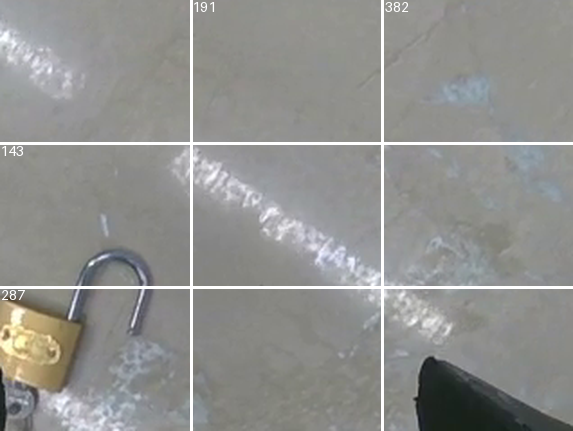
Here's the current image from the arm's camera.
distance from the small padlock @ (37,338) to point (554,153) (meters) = 0.230
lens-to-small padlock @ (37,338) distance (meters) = 0.282
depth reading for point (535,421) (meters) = 0.107
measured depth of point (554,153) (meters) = 0.314
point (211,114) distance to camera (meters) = 0.302
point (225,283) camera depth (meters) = 0.301
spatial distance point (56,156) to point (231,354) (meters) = 0.112
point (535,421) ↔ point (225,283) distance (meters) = 0.204
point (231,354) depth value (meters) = 0.300
